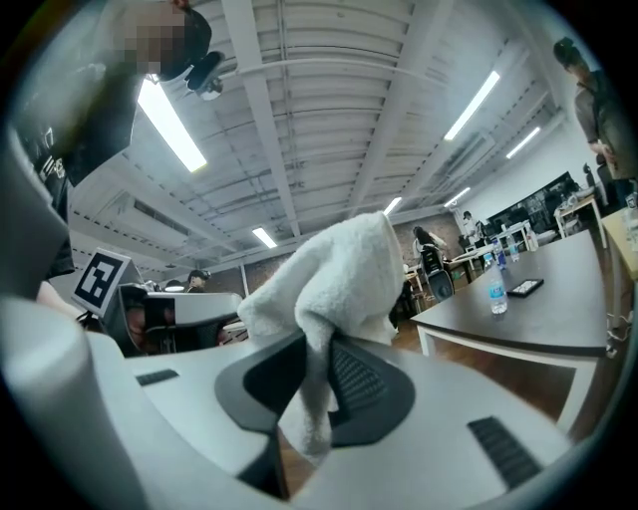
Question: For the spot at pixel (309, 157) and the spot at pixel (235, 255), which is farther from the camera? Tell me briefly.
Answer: I'd go with the spot at pixel (235, 255).

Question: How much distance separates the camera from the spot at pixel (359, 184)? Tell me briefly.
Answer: 3.0 m or so.

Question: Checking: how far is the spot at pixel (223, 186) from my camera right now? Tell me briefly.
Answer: Close to 2.1 m.

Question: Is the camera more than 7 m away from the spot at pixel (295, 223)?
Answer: no

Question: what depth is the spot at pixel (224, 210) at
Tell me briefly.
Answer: 2.7 m from the camera.

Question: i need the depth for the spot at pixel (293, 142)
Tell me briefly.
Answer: Roughly 1.8 m.

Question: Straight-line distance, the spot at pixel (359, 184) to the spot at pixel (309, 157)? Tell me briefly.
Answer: That's roughly 1.3 m.

